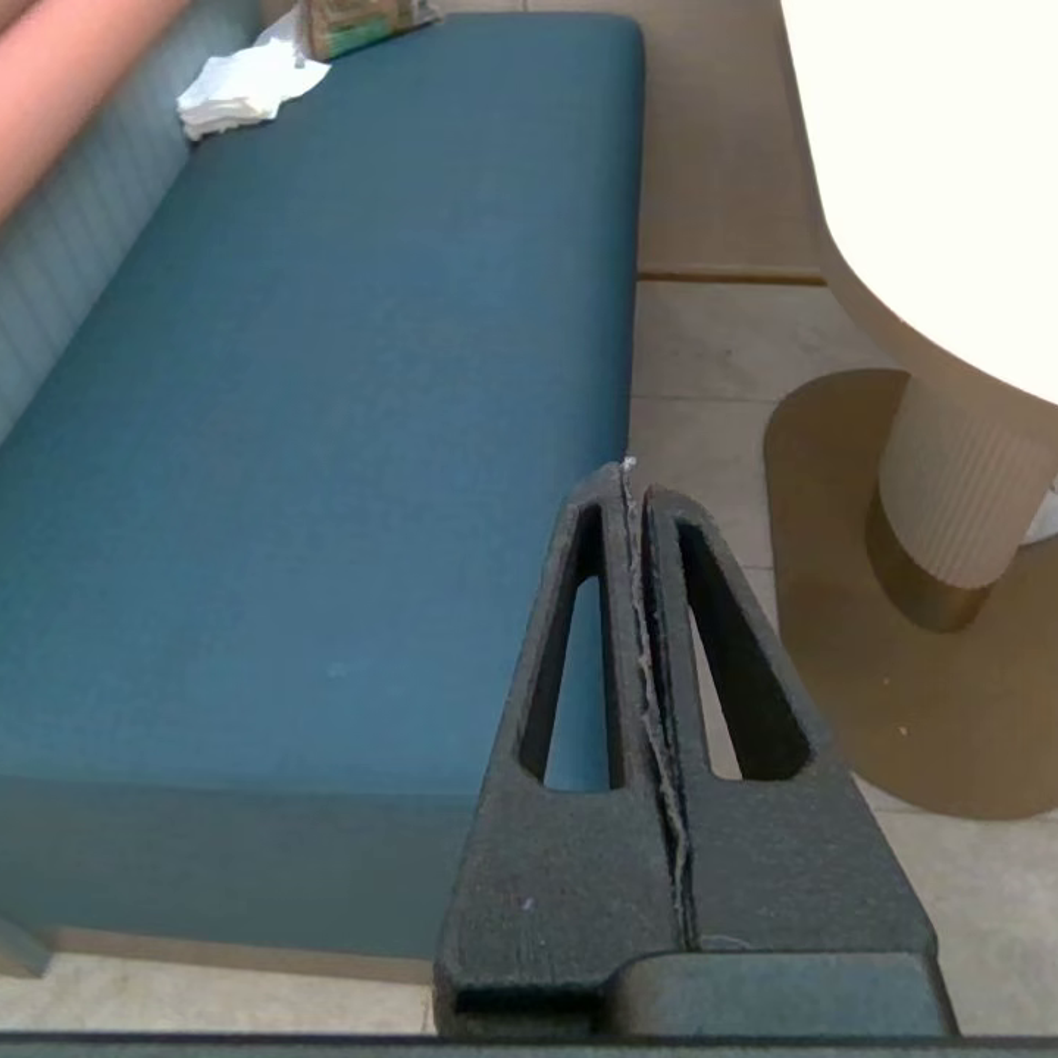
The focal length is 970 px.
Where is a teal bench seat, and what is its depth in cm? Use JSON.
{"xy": [162, 717], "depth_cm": 59.7}
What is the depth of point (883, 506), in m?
1.221
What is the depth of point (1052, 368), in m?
0.354
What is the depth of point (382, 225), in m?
0.966
